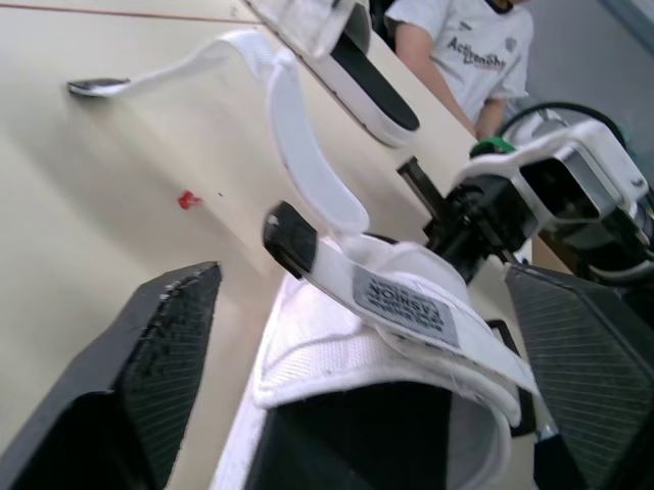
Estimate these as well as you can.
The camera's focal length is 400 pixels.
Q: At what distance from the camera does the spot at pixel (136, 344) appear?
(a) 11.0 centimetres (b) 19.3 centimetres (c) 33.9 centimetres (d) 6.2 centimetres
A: (d) 6.2 centimetres
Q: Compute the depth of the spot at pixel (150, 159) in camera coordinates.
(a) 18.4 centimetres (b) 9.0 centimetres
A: (a) 18.4 centimetres
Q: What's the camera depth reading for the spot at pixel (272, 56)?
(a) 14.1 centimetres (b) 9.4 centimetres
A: (a) 14.1 centimetres
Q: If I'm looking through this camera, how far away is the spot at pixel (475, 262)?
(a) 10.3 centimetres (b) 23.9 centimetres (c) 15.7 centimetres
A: (b) 23.9 centimetres
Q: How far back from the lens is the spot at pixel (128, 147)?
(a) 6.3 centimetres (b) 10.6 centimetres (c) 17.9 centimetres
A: (c) 17.9 centimetres
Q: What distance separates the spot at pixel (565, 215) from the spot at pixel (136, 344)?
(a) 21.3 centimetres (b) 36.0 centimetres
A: (a) 21.3 centimetres
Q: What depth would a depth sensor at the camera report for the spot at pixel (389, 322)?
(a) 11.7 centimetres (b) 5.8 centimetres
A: (a) 11.7 centimetres
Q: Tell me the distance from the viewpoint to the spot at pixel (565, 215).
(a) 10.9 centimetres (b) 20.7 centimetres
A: (b) 20.7 centimetres
